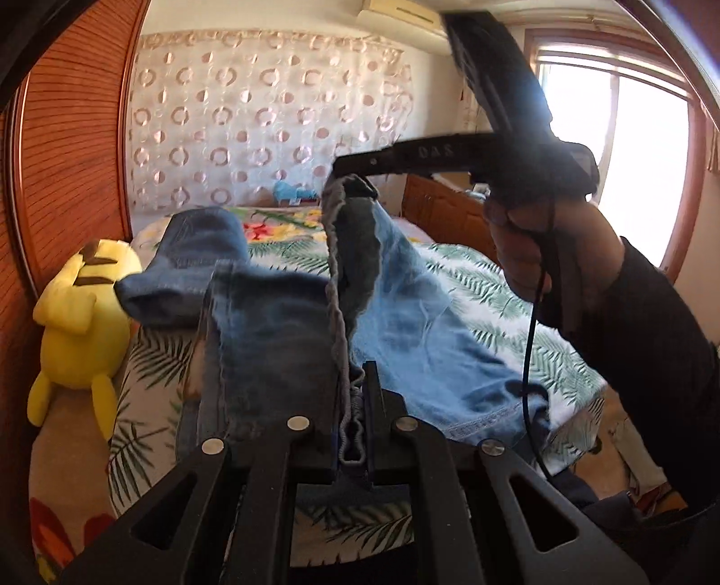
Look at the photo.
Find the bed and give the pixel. (495, 306)
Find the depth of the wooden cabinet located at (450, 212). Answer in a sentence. That's 1782 millimeters.
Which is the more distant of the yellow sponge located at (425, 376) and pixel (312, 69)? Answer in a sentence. I can't find the yellow sponge in this picture.
